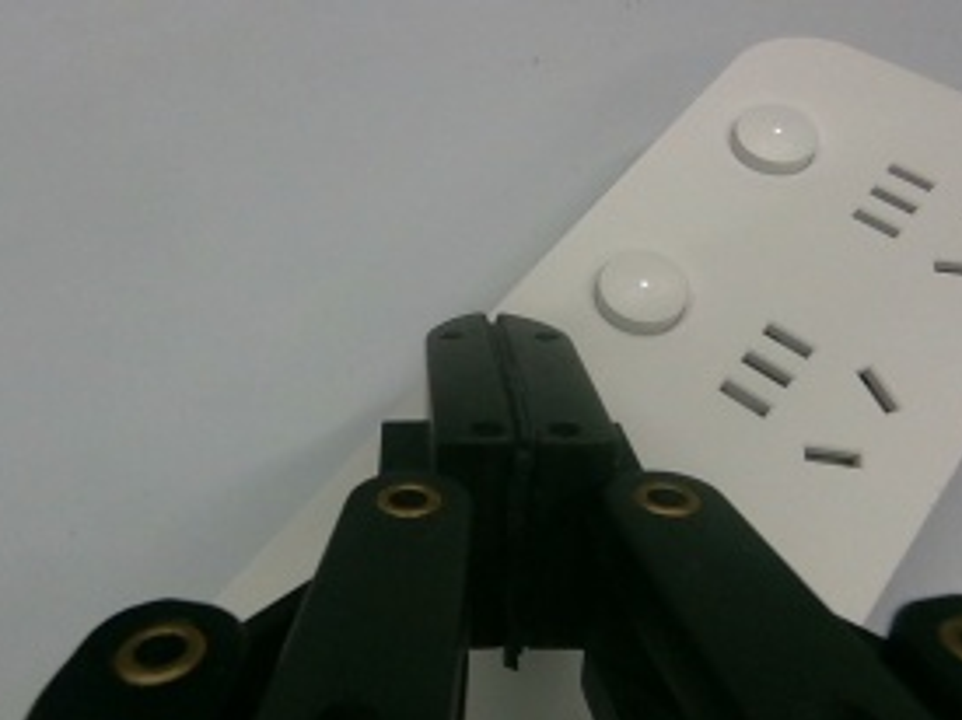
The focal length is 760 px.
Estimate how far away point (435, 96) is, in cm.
18.9
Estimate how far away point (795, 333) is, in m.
0.118
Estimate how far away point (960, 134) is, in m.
0.134
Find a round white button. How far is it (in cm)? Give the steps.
Position in the image: (774, 134)
Opposite edges: (732, 139), (816, 139)
Apparent size = 816 − 732 = 84 px
True size ≈ 1.5 cm
Depth = focal length × true size / apparent size = 760 × 1.5 / 84 = 13.6 cm
